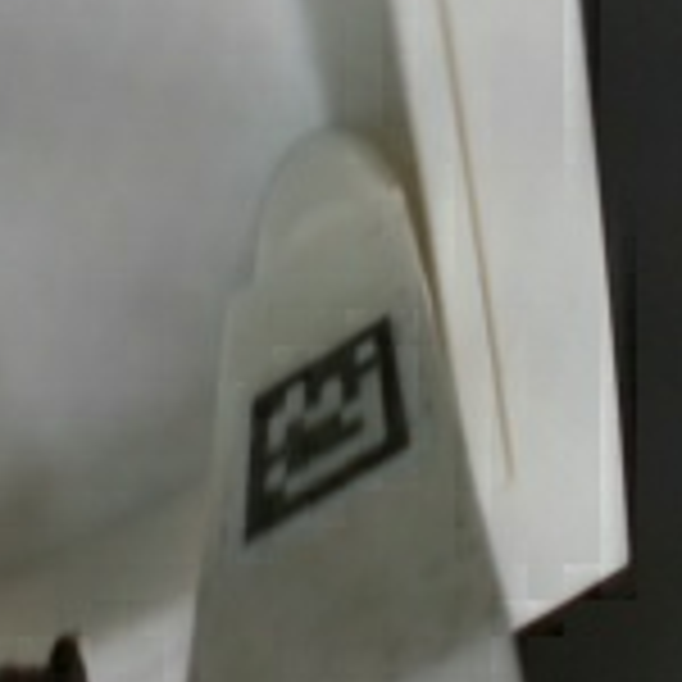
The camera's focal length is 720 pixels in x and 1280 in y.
What distance is there between the spot at pixel (584, 297) and the spot at pixel (393, 497)? (in meters)
0.060 m
How far does the camera sit from the spot at pixel (516, 243)? (in meters)
0.128 m
How much distance separates the camera from the spot at pixel (597, 238)? (in meters)
0.129 m
Say which is nearer to the lens: the spot at pixel (606, 56) or the spot at pixel (243, 479).
the spot at pixel (243, 479)
the spot at pixel (393, 497) vs the spot at pixel (584, 297), which is further away
the spot at pixel (584, 297)
How far is the spot at pixel (606, 547) from where the picture was taken? (in meters)
0.143 m
